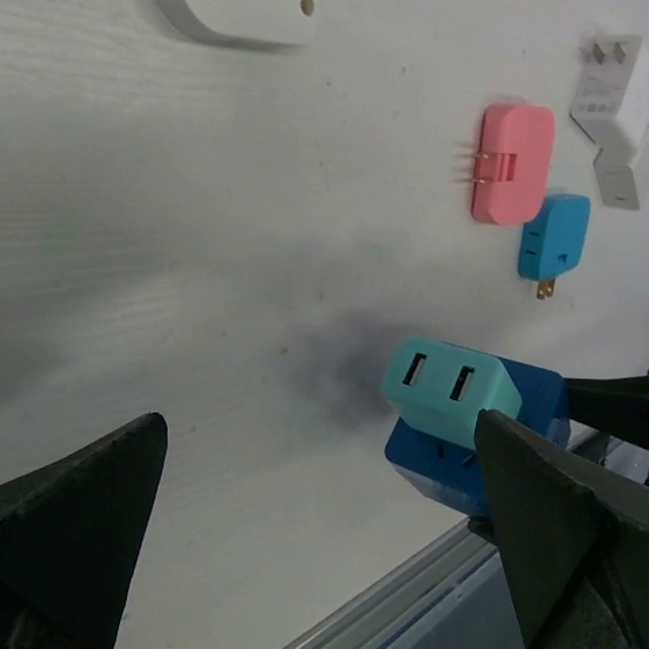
Suppose the picture were reflected as in a mirror. Where would the gripper sit relative to the pink plug seen at (x=518, y=135), left or right? right
Pushing the pink plug seen at (x=518, y=135) leftward: does that bring it nearer the image centre? yes
Sliding the white adapter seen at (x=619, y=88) straight sideways in the image until it meets the blue cube socket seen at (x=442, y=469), which direction would it travel: right or left? left
Reading the scene right to left like a line of text, which comes first, the teal plug seen at (x=437, y=384) or the white adapter? the white adapter
With the camera turning leftward, would whatever is at the centre of the current view leave the shot earlier or later than the blue cube socket? later
If a radar at the camera scanned the scene, which of the white adapter or the blue cube socket would give the longer echo delay? the white adapter
